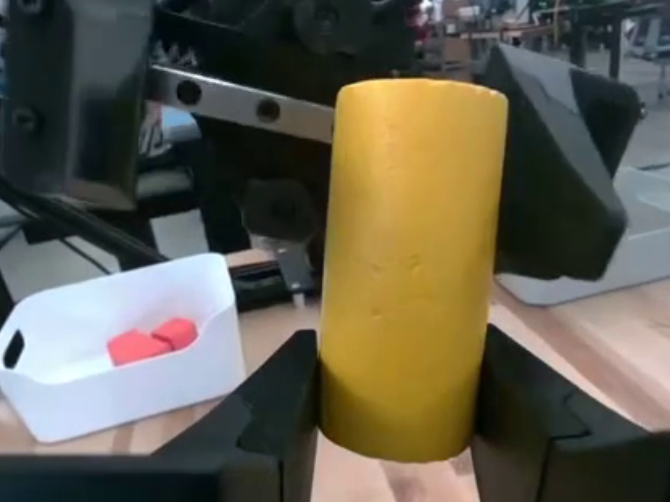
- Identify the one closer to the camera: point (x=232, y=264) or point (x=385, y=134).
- Point (x=385, y=134)
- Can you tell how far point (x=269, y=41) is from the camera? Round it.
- 14 cm
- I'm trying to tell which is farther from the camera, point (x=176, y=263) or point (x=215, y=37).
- Point (x=176, y=263)
